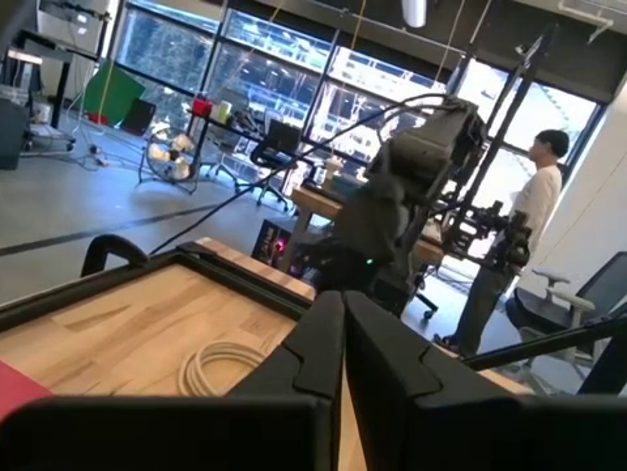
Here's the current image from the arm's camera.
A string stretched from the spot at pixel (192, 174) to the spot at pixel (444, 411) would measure 484 centimeters.
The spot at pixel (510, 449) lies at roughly 4 centimeters from the camera.
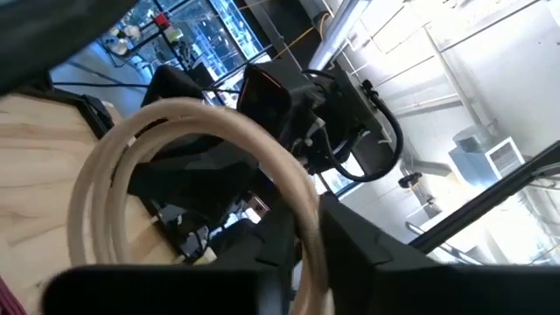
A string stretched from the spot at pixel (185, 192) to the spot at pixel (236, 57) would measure 475 centimeters.
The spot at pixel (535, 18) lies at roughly 206 centimeters from the camera.
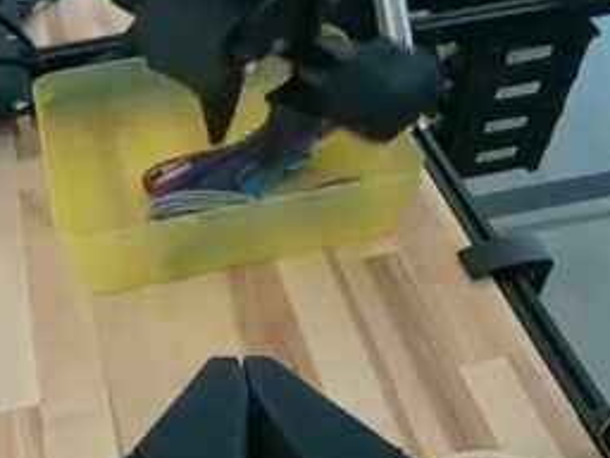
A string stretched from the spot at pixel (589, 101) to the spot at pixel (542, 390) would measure 181 centimeters.
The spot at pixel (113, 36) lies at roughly 73 centimeters from the camera.
